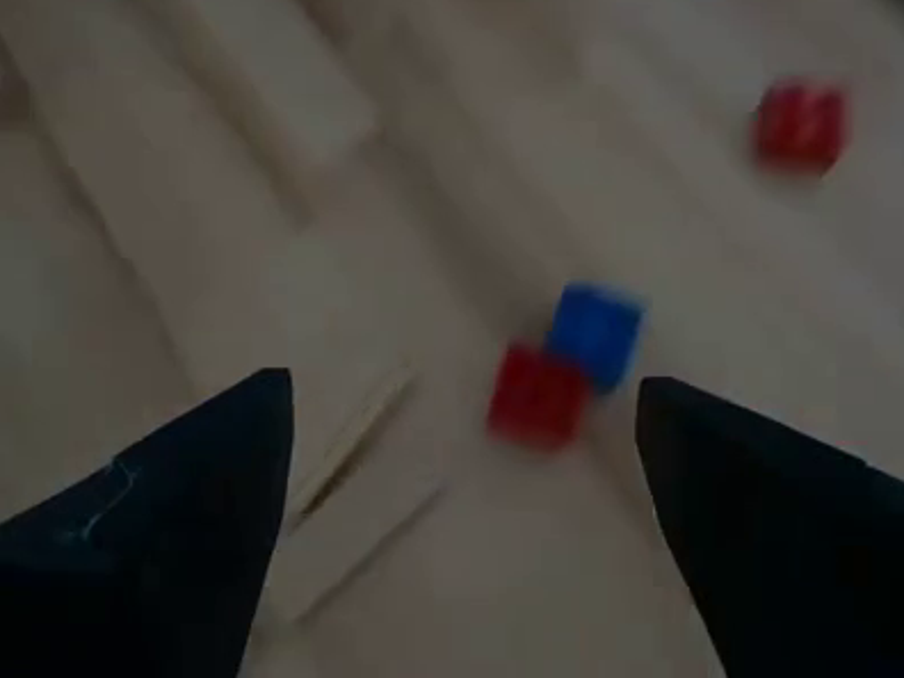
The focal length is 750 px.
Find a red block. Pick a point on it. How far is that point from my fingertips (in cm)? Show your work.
Where the fingertips would meet: pixel (474, 397), depth ≈ 10.9 cm
Red block: pixel (542, 389), depth ≈ 27.8 cm
Forward = object depth - fingertip depth = 27.8 - 10.9 = 16.9 cm
Right of the fingertips ≈ 4.2 cm
Down from the fingertips ≈ 2.6 cm
Straight-line distance = sqrt(forward^2 + right^2 + down^2) = sqrt(16.9^2 + 4.2^2 + 2.6^2) = 17.6 cm
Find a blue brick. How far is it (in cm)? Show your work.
Pixel: (592, 339)
Edges: (552, 322), (634, 350)
Size in pixels = sqrt((634 - 552)^2 + (350 - 322)^2) = 87 px
Actual size ≈ 3.3 cm
Distance = focal length * actual size / size in pixels = 750 * 3.3 / 87 = 28.4 cm
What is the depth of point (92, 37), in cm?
38.6
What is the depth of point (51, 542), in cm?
5.8
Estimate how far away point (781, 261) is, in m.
0.32
